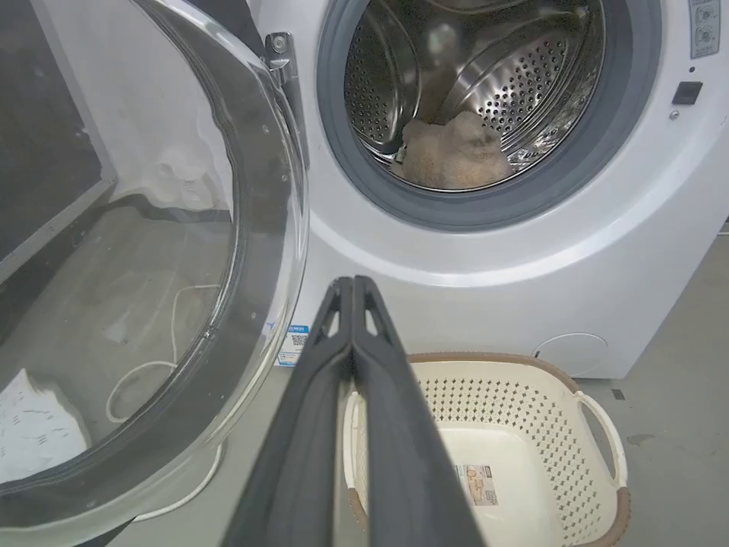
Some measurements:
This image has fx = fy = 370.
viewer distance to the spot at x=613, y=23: 34.2 centimeters.
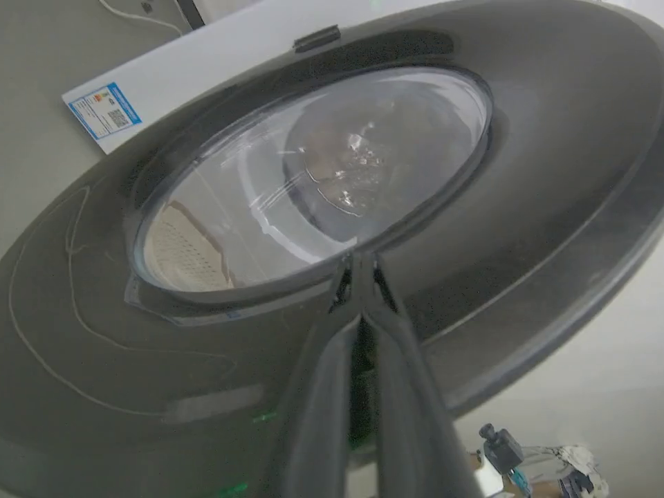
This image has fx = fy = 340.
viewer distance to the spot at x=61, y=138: 58.1 centimeters.
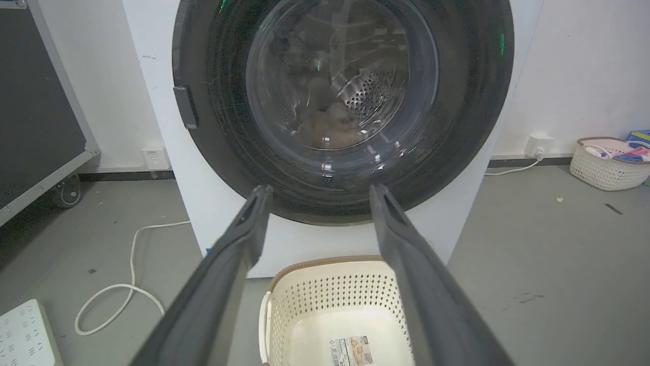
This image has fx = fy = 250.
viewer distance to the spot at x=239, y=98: 39.8 centimeters.
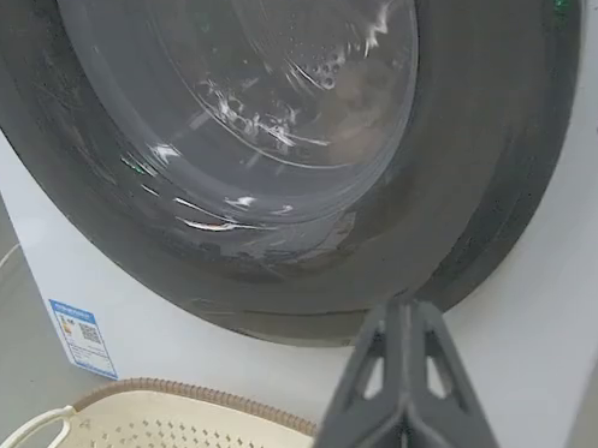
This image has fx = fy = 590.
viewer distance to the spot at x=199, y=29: 50.3 centimeters.
